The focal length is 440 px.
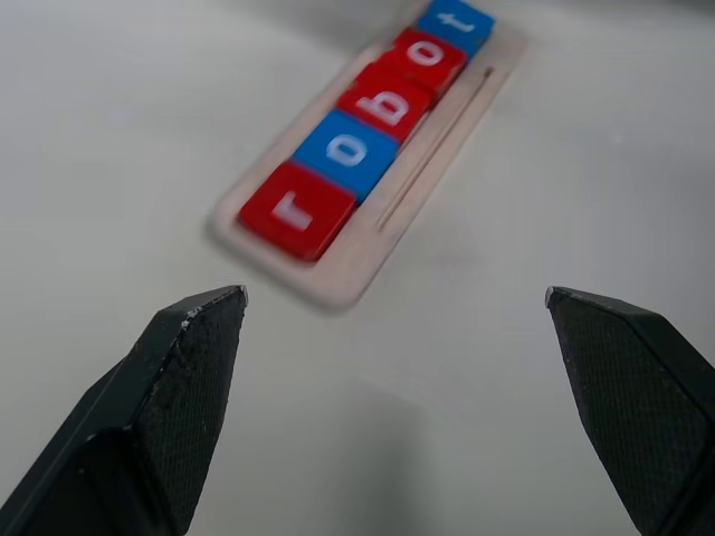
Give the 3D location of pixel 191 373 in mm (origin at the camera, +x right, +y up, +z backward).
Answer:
(-27, -17, -72)

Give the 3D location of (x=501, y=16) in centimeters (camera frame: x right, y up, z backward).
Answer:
(7.3, 12.9, -22.2)

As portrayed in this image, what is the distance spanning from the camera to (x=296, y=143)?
0.17m

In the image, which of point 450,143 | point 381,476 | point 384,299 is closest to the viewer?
point 381,476

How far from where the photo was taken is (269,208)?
150mm

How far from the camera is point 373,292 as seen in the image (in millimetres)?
149

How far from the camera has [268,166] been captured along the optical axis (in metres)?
0.17

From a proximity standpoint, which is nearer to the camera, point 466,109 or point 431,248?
point 431,248

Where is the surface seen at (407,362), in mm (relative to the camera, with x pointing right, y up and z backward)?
(16, -29, -140)

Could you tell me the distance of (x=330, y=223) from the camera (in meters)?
0.15

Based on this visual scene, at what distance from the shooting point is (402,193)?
0.17 metres

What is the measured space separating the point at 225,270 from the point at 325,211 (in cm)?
3.9

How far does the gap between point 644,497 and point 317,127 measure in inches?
5.77

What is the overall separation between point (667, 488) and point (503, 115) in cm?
16.6

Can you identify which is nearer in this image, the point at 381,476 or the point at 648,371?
the point at 648,371

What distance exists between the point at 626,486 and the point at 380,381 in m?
0.07

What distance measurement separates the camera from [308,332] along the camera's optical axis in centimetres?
13.9

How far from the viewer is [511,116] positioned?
194 millimetres

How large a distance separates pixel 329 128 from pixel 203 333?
11.2 cm

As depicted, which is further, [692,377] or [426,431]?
[426,431]

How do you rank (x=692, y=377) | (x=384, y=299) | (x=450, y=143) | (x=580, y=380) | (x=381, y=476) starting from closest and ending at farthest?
(x=692, y=377)
(x=580, y=380)
(x=381, y=476)
(x=384, y=299)
(x=450, y=143)

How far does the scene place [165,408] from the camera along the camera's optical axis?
0.209 feet

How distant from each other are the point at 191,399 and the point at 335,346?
0.07 meters
